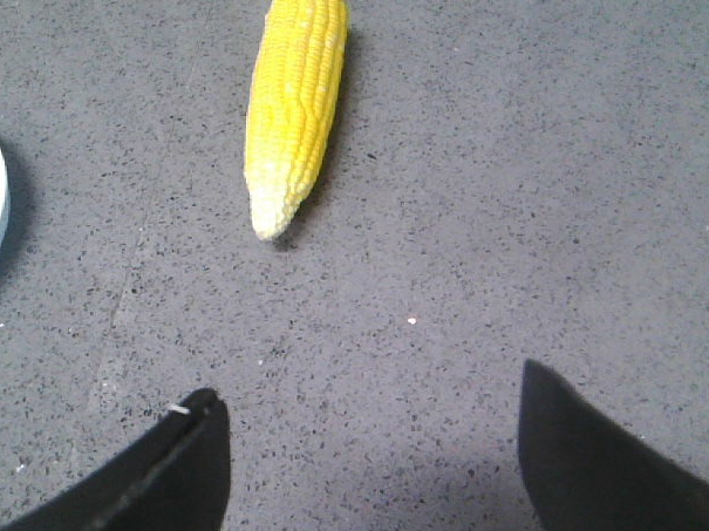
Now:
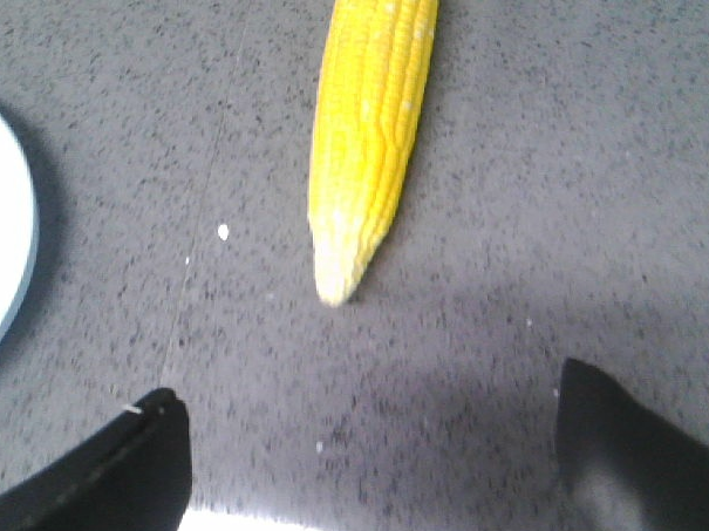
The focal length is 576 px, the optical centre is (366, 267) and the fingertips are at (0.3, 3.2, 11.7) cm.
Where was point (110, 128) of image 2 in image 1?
[77, 139]
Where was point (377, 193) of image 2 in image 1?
[301, 148]
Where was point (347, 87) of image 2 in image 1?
[272, 76]
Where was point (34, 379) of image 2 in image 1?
out of view
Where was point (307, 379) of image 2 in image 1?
[248, 310]
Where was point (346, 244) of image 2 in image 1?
[276, 187]
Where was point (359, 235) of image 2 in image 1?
[286, 179]
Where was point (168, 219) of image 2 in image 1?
[124, 200]
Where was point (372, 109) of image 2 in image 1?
[293, 88]
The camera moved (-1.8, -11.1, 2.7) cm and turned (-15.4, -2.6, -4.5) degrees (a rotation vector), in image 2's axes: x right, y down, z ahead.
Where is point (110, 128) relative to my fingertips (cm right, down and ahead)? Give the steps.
Same point in image 1: (77, 139)
Lens distortion: small
Without the rotation = (77, 139) rotated by (15.4, 2.6, 4.5) degrees = (98, -58)
Disparity in y = -58 - 128 = -186 px
Pixels from centre = -58 - 267 = -325 px
Depth = (focal length · move down - pixels from centre · move ahead) / disparity = (576 · (-11.1) - (-325) · 2.7) / (-186) = (-6393.6 - (-877.5)) / (-186) = -5516.1 / (-186) = 29.7 cm
Right of the camera ≈ -13.0 cm
Down from the camera ≈ -7.1 cm
Offset = (right, down, depth) - fingertips = (-13.0, -7.1, 29.7) - (0.3, 3.2, 11.7) = (-13.3, -10.3, 18.0) cm
If I closed now, would that point be between the fingertips? no
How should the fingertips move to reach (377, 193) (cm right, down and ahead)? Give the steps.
Same point in image 1: (301, 148)
Lens distortion: small
Without the rotation = (301, 148) rotated by (15.4, 2.6, 4.5) degrees = (339, -31)
Disparity in y = -31 - 193 = -224 px
Pixels from centre = -31 - 267 = -298 px
Depth = (focal length · move down - pixels from centre · move ahead) / disparity = (576 · (-11.1) - (-298) · 2.7) / (-224) = (-6393.6 - (-804.6)) / (-224) = -5589 / (-224) = 25.0 cm
Right of the camera = (x - centre x) · depth / focal length = (377 - 366) · 25.0 / 576 = 0.5 cm
Down from the camera = (y - centre y) · depth / focal length = (193 - 267) · 25.0 / 576 = -3.2 cm
Offset = (right, down, depth) - fingertips = (0.5, -3.2, 25.0) - (0.3, 3.2, 11.7) = (0.2, -6.4, 13.3) cm
If I closed now, would that point be between the fingertips? no
